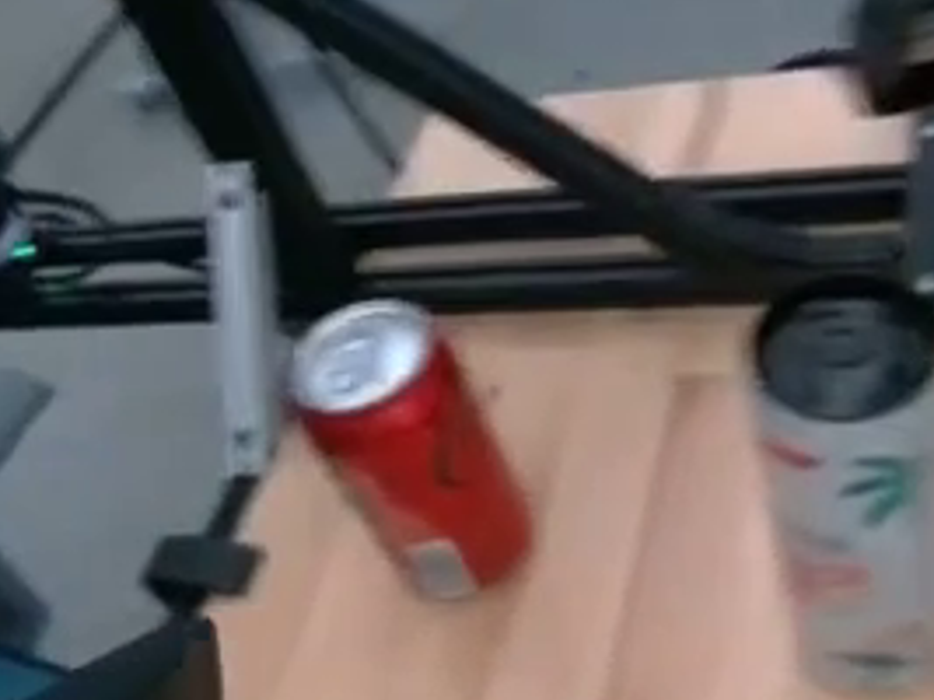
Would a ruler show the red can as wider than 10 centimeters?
no
